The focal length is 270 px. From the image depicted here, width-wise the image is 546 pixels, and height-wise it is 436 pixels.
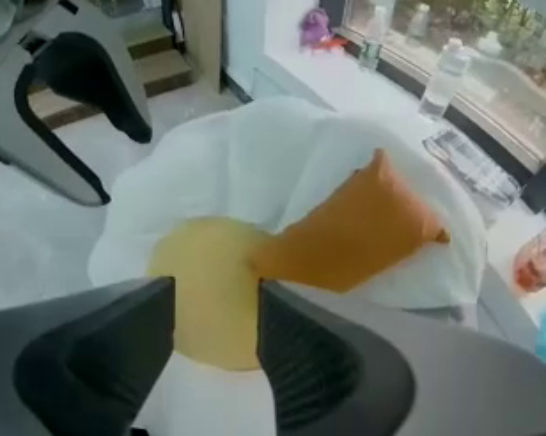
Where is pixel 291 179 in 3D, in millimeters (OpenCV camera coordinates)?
(48, -94, 671)

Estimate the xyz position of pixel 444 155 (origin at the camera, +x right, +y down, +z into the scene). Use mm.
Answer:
(431, -136, 621)

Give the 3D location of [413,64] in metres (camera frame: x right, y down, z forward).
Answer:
(0.521, -0.506, 0.813)

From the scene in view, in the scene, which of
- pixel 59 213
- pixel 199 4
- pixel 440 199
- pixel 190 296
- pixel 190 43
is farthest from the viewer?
pixel 190 43

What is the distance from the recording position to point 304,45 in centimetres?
90.9

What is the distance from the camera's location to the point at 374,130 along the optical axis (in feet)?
1.786

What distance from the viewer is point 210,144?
68.4 centimetres

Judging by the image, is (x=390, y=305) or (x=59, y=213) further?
(x=59, y=213)

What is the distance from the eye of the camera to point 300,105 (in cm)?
63.5

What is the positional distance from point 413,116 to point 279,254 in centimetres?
56.9

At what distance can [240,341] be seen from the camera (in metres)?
0.564

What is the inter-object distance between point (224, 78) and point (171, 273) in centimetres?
117.7

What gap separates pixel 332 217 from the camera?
521 mm

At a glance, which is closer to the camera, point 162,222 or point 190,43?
point 162,222

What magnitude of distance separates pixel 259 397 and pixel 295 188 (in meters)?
0.462

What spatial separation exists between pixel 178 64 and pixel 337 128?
4.078 feet

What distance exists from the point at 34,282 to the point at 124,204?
540 mm

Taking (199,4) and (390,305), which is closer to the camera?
(390,305)

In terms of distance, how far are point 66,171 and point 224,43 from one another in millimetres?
1363

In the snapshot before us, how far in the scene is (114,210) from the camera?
65.5 cm

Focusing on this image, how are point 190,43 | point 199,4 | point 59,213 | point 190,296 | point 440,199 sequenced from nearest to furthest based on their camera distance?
point 440,199, point 190,296, point 59,213, point 199,4, point 190,43

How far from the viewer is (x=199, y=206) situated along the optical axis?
2.290 ft

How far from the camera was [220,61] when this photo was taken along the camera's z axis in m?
1.205
